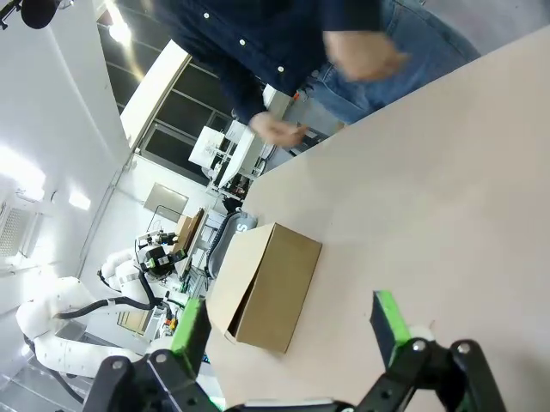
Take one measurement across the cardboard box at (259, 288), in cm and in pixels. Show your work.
Real size ≈ 18.0 cm
Edge pixels: (241, 341), (282, 225)
Size in pixels = √((282 - 241)² + (341 - 225)²) = 123 px
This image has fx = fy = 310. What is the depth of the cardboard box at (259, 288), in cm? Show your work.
Distance = focal length · real size / size in pixels = 310 · 18.0 / 123 = 45.4 cm
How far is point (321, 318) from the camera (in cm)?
39.5
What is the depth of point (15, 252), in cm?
240.4
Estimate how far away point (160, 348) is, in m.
0.104
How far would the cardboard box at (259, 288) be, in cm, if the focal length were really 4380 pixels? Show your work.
Distance = focal length · real size / size in pixels = 4380 · 18.0 / 123 = 641.0 cm
